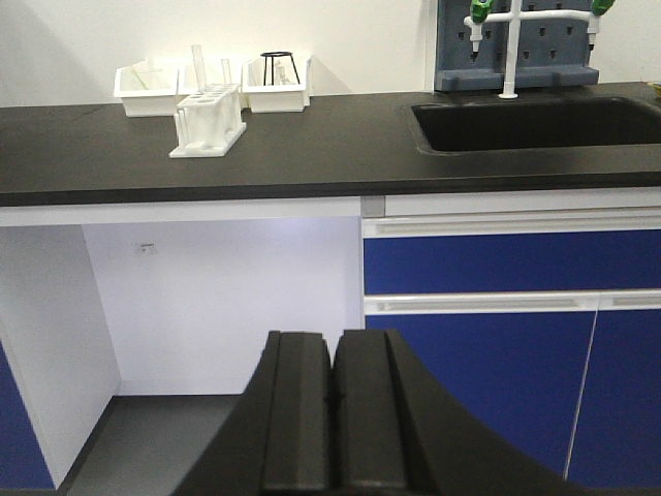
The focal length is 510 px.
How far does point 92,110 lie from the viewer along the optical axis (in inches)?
55.56

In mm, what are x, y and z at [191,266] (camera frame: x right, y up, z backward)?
(-349, -86, -1285)

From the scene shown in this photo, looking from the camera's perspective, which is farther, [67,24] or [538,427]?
[67,24]

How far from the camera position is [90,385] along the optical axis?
4.238 ft

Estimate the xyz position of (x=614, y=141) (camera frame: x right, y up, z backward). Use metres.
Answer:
(0.679, 0.219, -1.237)

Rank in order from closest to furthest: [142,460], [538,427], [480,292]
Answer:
[480,292] < [538,427] < [142,460]

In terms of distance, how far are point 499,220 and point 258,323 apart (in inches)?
29.63

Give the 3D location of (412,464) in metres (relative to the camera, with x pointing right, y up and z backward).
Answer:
(0.012, -0.035, -0.077)

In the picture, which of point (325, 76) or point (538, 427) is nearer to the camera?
point (538, 427)

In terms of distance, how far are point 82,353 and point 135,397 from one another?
0.280 m

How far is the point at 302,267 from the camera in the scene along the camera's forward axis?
4.187 feet

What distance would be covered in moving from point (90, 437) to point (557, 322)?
3.782 feet

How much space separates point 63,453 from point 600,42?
1692 millimetres

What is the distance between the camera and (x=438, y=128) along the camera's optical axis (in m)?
1.273

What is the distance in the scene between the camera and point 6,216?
2.714 feet

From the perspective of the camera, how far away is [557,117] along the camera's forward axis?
4.100ft

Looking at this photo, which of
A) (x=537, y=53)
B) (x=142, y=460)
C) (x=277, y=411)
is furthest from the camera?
(x=537, y=53)

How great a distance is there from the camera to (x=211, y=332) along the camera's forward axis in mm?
1368

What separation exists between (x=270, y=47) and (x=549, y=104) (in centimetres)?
75.0

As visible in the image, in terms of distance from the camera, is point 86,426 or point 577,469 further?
point 86,426

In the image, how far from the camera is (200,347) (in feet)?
4.560

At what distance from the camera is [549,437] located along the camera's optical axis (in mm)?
986

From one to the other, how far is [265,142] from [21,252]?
529 mm
